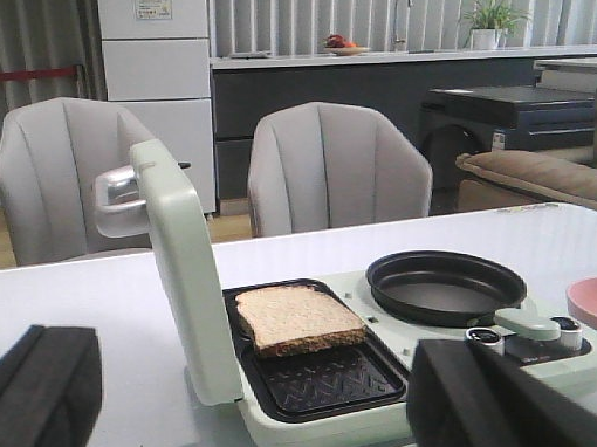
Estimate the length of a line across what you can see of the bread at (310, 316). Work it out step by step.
True size ≈ 10.7 cm
Opposite edges: (242, 326), (350, 311)
Apparent size = sqrt((350 - 242)^2 + (326 - 311)^2) = 109 px
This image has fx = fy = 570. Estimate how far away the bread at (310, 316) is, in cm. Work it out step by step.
Distance from the camera = focal length * true size / apparent size = 570 * 10.7 / 109 = 56.0 cm
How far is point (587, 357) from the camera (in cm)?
51.4
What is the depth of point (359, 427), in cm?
44.2
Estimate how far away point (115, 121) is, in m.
1.734
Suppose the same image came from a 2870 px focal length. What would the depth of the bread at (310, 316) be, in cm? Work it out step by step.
Distance from the camera = focal length * true size / apparent size = 2870 * 10.7 / 109 = 281.7 cm
